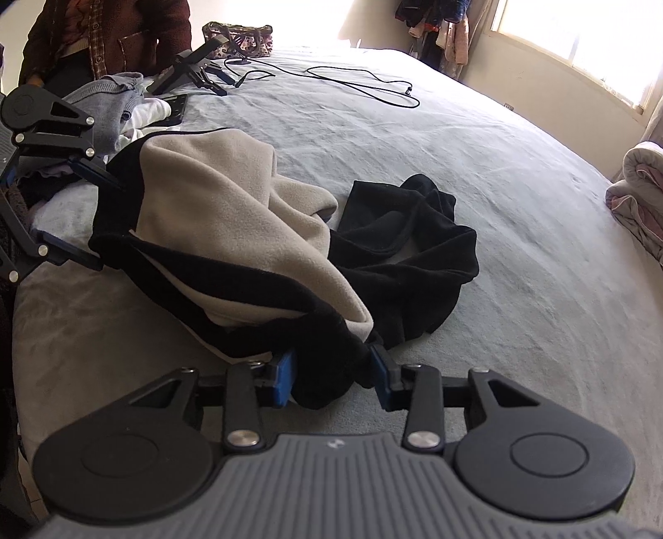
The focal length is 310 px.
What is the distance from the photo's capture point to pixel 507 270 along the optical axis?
12.17 inches

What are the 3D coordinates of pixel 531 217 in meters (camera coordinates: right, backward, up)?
(0.313, -0.410, 0.091)

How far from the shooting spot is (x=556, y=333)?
0.847ft

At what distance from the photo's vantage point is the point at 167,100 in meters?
0.486

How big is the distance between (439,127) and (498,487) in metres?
0.705

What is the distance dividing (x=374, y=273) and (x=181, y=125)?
42.1 centimetres

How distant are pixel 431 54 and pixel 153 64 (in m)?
2.286

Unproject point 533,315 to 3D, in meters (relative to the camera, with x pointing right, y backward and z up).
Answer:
(0.208, -0.270, -0.041)

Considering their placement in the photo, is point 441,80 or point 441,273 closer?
point 441,273

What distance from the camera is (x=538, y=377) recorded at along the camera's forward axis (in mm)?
221

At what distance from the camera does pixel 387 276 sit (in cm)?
22.8

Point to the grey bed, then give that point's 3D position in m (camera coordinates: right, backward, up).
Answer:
(518, 216), at (0.281, -0.402, 0.090)

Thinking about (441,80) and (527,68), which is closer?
(441,80)

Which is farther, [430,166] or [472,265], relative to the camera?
[430,166]

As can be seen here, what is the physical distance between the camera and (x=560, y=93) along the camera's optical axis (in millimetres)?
1497

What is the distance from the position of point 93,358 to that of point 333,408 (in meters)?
0.177

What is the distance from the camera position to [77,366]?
6.22 inches

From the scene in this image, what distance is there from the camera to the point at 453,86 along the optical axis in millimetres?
1137
